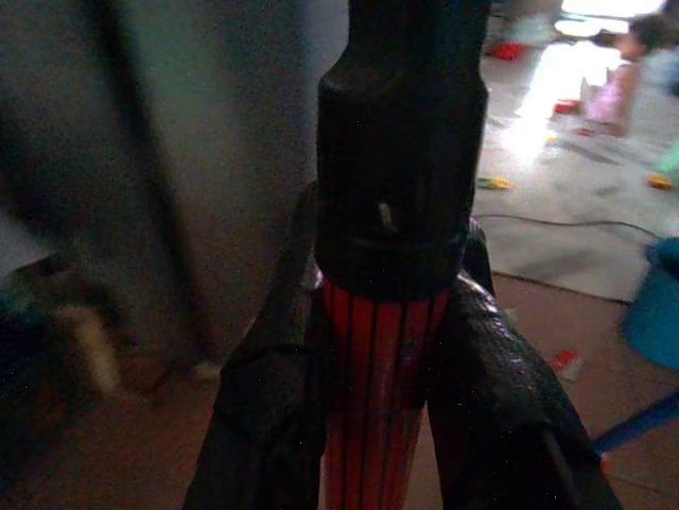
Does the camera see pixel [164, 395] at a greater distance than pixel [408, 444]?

Yes.

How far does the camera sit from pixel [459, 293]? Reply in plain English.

The picture puts pixel [459, 293] at a depth of 7.1cm.

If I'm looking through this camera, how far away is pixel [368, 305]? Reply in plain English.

Pixel [368, 305] has a depth from the camera of 6.3cm.

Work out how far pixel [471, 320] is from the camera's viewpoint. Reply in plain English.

The picture puts pixel [471, 320] at a depth of 6.8cm.

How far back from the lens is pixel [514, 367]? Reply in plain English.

Relative to the camera, pixel [514, 367] sits at a depth of 6.0cm.

